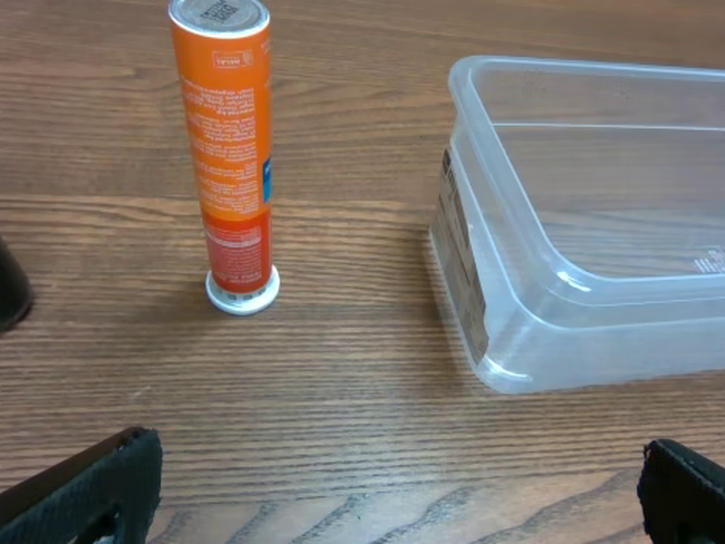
| the container @ x=663, y=241 depth along approach from the jaw tips | 229 mm. |
| the container @ x=663, y=241 left or right of hand | Right. |
